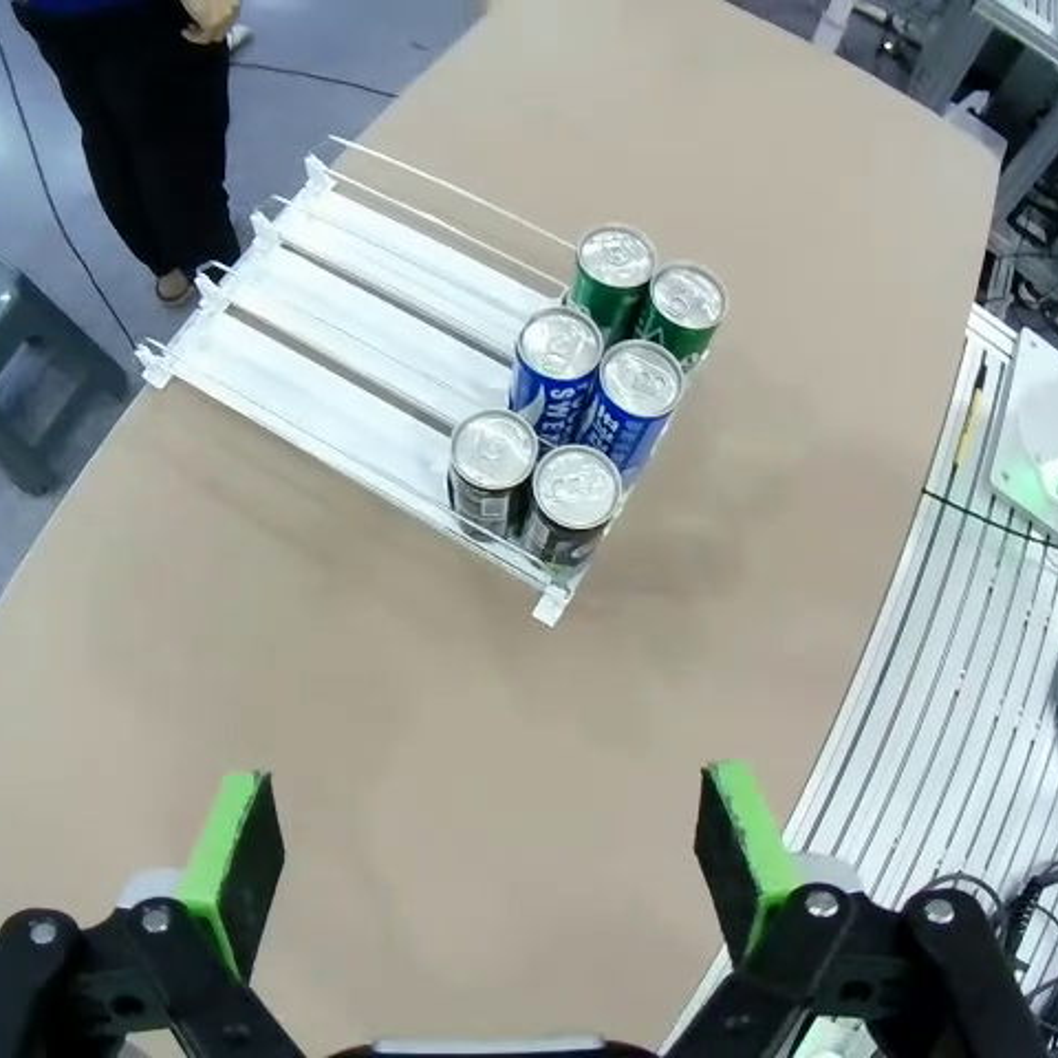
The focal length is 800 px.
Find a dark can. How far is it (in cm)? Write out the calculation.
Location: (578, 490)
Opposite edges: (532, 487), (607, 524)
Size in pixels = √((607 - 532)² + (524 - 487)²) = 84 px
Real size ≈ 4.8 cm
Distance from the camera = focal length × real size / size in pixels = 800 × 4.8 / 84 = 45.7 cm
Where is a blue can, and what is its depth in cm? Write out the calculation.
Location: (558, 342)
Opposite edges: (513, 364), (595, 384)
Size in pixels = √((595 - 513)² + (384 - 364)²) = 84 px
Real size ≈ 5.0 cm
Distance from the camera = focal length × real size / size in pixels = 800 × 5.0 / 84 = 47.6 cm
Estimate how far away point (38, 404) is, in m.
1.520
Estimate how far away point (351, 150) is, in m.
0.672
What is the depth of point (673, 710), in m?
0.546
